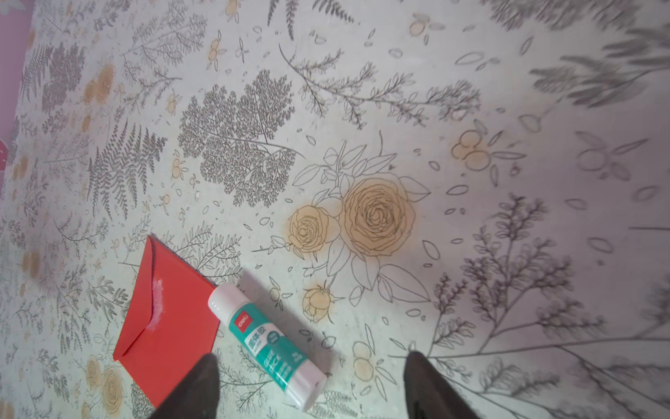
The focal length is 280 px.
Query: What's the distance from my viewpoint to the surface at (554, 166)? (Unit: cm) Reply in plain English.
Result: The image puts the surface at (554, 166) at a depth of 11.7 cm.
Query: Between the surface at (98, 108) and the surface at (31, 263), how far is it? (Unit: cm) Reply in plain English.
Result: Straight-line distance, the surface at (31, 263) to the surface at (98, 108): 24.1 cm.
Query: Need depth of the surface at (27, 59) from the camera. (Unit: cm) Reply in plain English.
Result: The surface at (27, 59) has a depth from the camera of 45.5 cm.
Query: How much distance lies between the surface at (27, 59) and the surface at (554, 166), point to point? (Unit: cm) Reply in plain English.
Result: The estimated distance from the surface at (554, 166) to the surface at (27, 59) is 77.3 cm.
